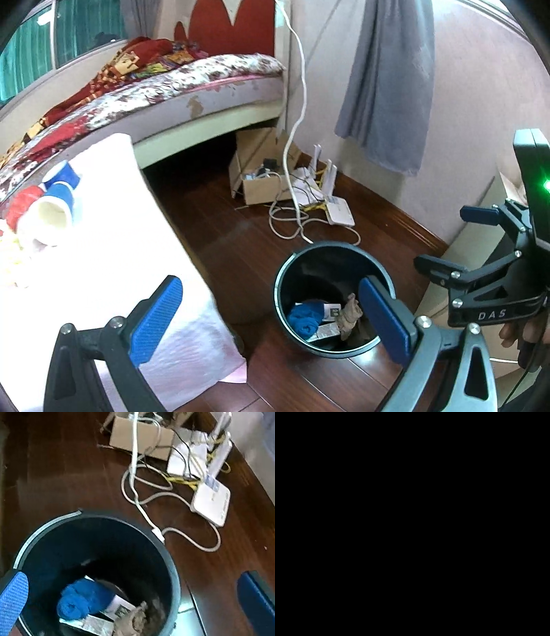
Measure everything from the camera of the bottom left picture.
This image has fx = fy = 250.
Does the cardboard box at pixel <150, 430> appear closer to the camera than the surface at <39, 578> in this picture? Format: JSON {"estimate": false}
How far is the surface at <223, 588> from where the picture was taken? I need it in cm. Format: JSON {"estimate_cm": 62.1}
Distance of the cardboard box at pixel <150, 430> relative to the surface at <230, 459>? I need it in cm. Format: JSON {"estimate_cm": 31.4}
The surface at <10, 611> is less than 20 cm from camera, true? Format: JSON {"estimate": true}
